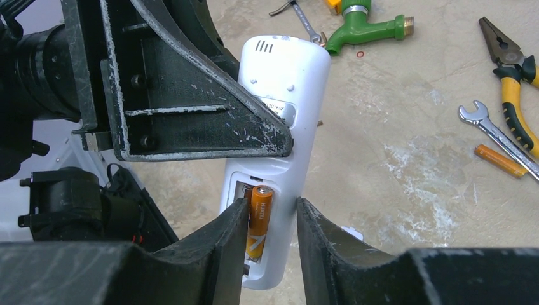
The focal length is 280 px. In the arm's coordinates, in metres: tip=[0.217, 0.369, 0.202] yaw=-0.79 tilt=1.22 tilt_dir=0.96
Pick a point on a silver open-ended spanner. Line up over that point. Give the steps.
Silver open-ended spanner: pixel (492, 127)
Spot straight below the gripper: (271, 205)
Gap right in the picture ≈ 0.157 m
Gap up in the picture ≈ 0.095 m
Picture right, in the arm's axes = (cos(yaw), sin(yaw)) = (cos(-0.79), sin(-0.79)) = (0.704, -0.710)
Picture up, in the arm's axes = (-sin(yaw), cos(yaw)) = (0.710, 0.704)
Move = gap right × picture right + gap up × picture up = 0.157 × (0.704, -0.710) + 0.095 × (0.710, 0.704) = (0.178, -0.045) m
Goal = tip + move = (0.217, 0.369) + (0.178, -0.045) = (0.395, 0.324) m
Length of the move = √(0.178² + (-0.045)²) = 0.184 m
Lined up before the move (within 0.02 m)? 0.184 ≥ 0.02, so no
